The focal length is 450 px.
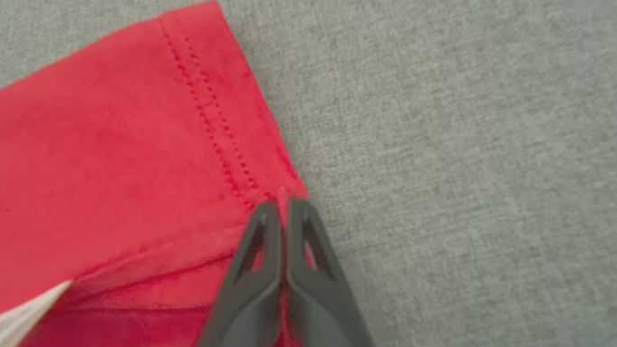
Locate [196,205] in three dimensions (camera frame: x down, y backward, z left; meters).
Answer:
(0.008, -0.109, 0.028)

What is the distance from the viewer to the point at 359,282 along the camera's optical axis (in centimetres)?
10.8

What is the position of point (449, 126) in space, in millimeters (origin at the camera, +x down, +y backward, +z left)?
(-12, -120, -37)

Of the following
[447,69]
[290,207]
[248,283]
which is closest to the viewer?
[248,283]

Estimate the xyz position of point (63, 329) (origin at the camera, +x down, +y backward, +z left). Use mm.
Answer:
(38, -104, 60)

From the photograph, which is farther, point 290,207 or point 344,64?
point 344,64

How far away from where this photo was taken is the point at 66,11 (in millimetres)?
162

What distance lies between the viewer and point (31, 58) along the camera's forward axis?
0.15 meters

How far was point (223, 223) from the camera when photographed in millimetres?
107

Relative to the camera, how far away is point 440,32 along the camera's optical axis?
132 mm

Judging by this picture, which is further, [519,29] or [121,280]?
[519,29]

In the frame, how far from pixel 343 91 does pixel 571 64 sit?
5.9 centimetres

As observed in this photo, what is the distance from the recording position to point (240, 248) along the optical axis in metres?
0.09

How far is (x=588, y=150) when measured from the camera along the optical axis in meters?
0.11

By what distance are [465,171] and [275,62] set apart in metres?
0.06

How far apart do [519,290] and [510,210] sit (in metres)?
0.02

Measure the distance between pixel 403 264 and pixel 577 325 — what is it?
1.48 inches

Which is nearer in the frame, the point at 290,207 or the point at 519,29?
the point at 290,207

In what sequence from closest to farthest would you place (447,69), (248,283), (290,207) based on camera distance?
(248,283), (290,207), (447,69)

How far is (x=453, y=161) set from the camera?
11.7cm

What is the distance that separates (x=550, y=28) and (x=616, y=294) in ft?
0.23

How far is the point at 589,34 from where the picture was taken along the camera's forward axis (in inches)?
4.96
